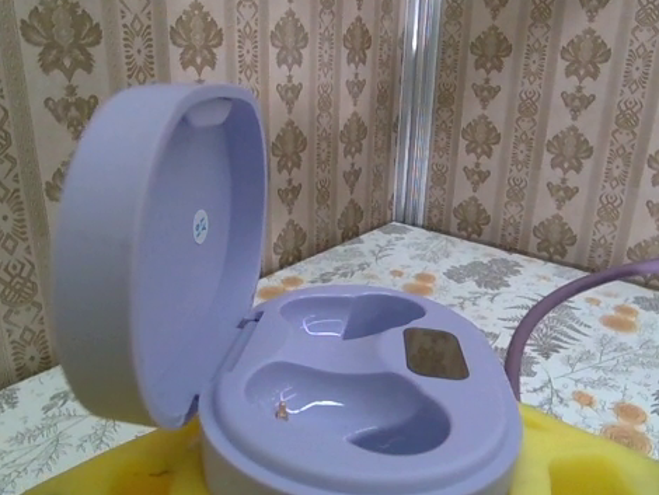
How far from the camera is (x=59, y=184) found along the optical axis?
501mm

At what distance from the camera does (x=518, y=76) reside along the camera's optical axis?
80.3 cm

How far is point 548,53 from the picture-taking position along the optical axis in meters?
0.766

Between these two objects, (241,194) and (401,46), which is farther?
(401,46)

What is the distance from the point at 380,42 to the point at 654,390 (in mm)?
596

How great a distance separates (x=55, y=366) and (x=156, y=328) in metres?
0.541

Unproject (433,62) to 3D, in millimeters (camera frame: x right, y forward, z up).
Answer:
(171, 877, 303)

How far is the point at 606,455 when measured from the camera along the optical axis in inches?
2.62

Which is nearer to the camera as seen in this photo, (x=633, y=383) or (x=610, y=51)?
(x=633, y=383)

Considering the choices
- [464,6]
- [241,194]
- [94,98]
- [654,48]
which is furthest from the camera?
[464,6]

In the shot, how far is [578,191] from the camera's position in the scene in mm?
791

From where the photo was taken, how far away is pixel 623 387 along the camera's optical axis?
19.86 inches

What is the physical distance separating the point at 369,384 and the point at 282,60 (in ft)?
2.156

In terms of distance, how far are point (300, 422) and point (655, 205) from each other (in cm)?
80.6

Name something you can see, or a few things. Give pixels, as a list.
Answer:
- lid [154, 246]
- charging case [358, 435]

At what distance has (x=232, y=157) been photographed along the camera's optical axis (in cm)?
9.3

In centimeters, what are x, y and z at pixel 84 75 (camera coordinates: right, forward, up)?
(-21.9, 49.4, 15.5)

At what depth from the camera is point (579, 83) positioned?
0.751 m
